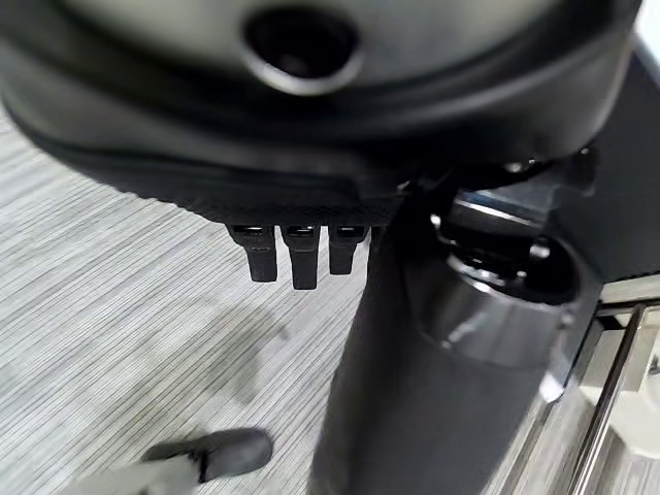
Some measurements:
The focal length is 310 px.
Query: Which of these is closer to the viewer: the spot at x=85, y=306 or the spot at x=430, y=401?
a. the spot at x=430, y=401 b. the spot at x=85, y=306
Result: a.
Query: distance camera the spot at x=206, y=329
a. 18.2 cm b. 58.1 cm c. 10.2 cm d. 32.5 cm
Result: b.
Query: Give me the range from the camera to the spot at x=159, y=424.
a. 53.1 cm b. 12.0 cm c. 25.2 cm
Result: a.
